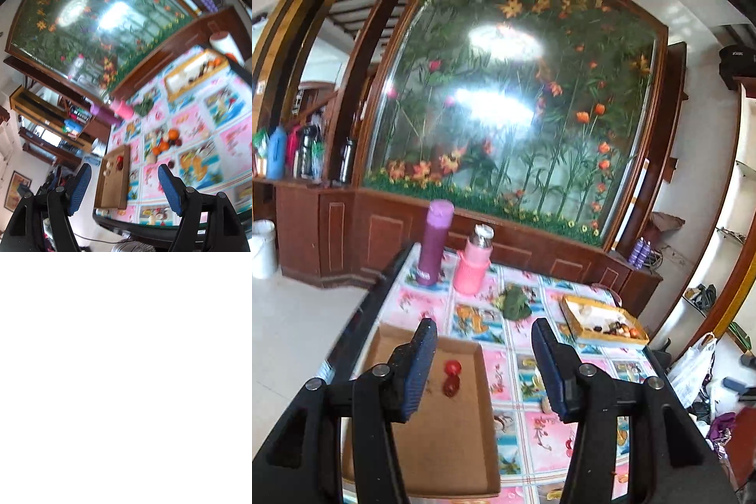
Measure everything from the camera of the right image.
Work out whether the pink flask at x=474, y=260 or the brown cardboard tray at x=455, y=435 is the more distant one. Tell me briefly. The pink flask is deeper.
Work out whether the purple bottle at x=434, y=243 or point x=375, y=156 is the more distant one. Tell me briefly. Point x=375, y=156 is deeper.
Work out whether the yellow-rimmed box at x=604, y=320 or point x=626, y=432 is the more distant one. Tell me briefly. The yellow-rimmed box at x=604, y=320 is deeper.
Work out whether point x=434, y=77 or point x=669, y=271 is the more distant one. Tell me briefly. Point x=669, y=271 is deeper.
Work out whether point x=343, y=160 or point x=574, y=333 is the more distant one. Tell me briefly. Point x=343, y=160 is deeper.
